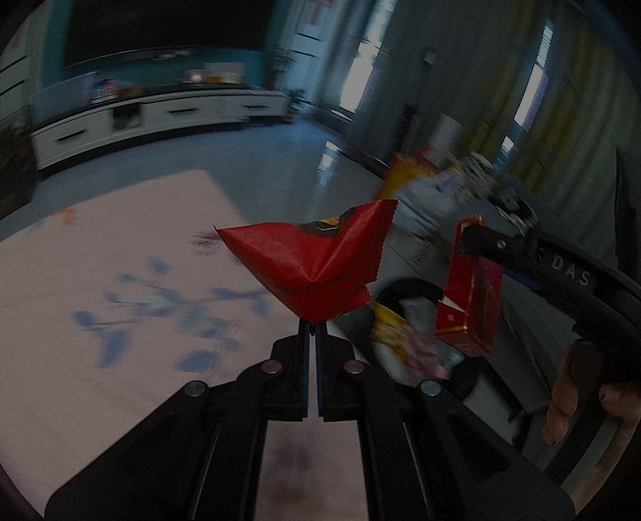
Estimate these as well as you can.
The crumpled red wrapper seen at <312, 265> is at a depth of 9.8 centimeters.
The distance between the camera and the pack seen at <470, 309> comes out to 12.0 centimeters.
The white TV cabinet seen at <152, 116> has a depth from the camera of 121.5 centimeters.
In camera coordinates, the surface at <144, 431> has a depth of 4.4 centimeters.
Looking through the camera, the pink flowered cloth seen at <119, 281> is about 24.8 centimeters away.
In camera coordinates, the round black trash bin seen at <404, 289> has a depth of 39.7 centimeters.
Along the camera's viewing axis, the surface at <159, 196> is 37.6 centimeters out.
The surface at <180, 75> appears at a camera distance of 129.8 centimeters.
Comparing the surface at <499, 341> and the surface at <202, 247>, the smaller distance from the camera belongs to the surface at <202, 247>.
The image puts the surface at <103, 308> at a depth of 21.6 centimeters.
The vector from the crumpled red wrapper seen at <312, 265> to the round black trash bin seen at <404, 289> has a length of 34.2 centimeters.
